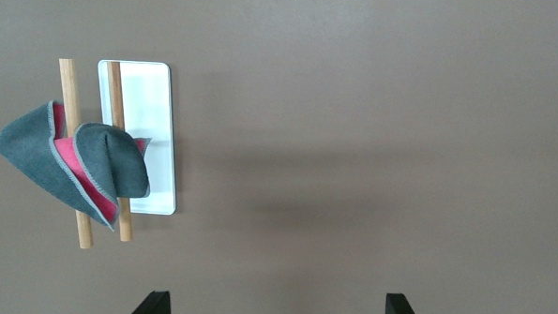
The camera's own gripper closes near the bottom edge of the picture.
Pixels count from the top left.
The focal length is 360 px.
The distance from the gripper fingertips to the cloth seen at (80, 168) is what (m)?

0.364 m in a straight line.

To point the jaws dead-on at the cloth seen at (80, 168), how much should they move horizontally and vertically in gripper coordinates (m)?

Go 0.251 m left and 0.033 m up.

